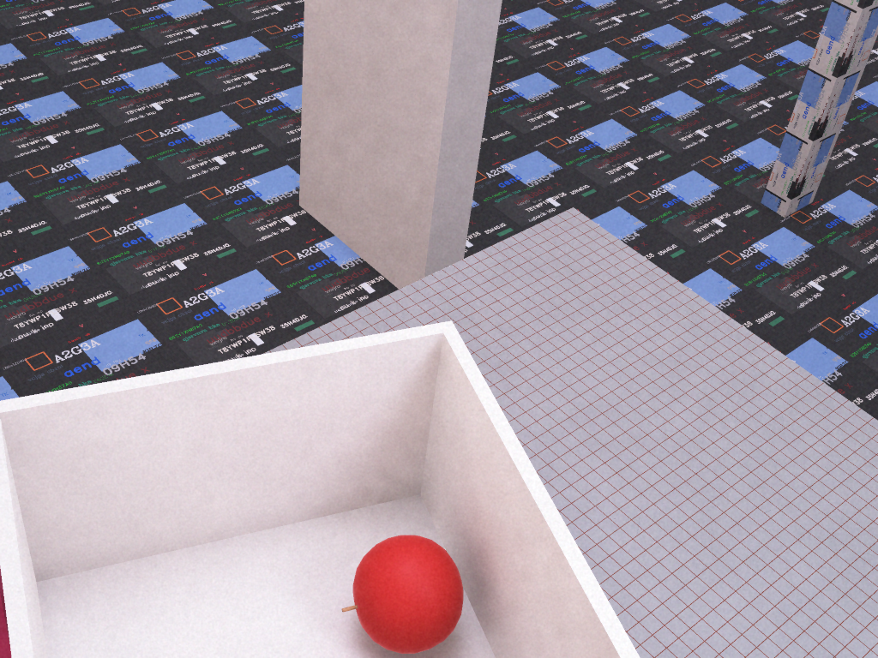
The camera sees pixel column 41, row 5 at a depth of 319.9cm.
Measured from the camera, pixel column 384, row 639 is 74.0cm away.
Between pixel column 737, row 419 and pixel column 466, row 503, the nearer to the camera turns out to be pixel column 466, row 503.
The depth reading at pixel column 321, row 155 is 247.3cm.
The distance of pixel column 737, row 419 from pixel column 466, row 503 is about 31.1cm.
